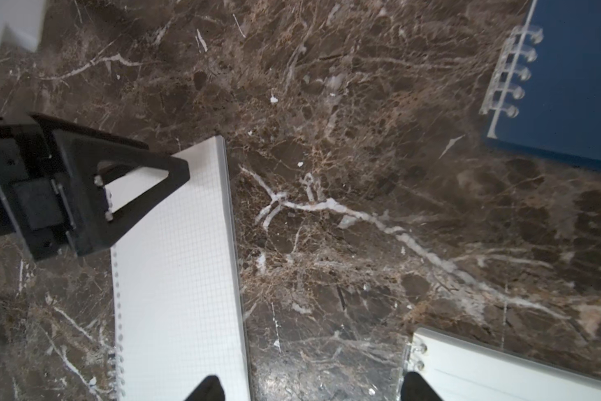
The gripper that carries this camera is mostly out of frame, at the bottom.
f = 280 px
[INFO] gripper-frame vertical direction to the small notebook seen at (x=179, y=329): down
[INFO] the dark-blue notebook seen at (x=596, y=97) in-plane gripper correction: 14.1 centimeters to the right, 8.2 centimeters up
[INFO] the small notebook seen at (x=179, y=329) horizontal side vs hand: left
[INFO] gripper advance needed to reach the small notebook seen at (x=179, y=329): 12.2 centimeters
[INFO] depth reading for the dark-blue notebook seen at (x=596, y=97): 13.7 centimeters
